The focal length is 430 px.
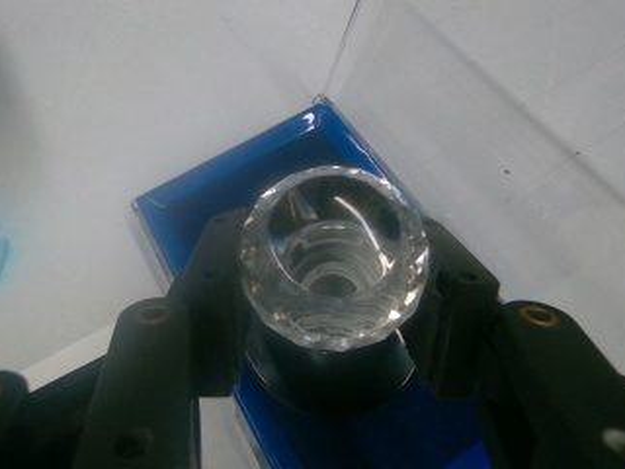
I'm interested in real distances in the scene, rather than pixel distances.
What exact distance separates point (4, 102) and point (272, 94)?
0.429ft

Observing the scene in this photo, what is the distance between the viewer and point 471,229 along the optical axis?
0.162 metres

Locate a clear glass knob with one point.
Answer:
[334,256]

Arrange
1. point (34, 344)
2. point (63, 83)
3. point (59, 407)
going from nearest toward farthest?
point (59, 407) < point (34, 344) < point (63, 83)

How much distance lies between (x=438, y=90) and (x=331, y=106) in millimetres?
56

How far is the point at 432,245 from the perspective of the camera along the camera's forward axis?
0.300 feet

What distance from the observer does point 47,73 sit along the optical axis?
0.665 feet

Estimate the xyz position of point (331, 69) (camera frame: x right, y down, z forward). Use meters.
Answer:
(0.008, -0.077, 0.198)

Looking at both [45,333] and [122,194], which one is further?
[122,194]

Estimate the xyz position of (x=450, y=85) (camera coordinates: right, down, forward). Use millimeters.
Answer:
(61, -66, 192)

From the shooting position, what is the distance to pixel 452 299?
80mm

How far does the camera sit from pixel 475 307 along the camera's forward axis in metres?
0.079

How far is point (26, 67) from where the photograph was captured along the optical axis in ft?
0.672

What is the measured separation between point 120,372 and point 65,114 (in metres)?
0.176

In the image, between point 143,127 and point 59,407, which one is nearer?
point 59,407

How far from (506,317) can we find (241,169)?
111 millimetres

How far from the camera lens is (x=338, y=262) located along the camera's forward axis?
4.07 inches

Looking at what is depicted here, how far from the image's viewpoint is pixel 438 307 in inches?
3.29
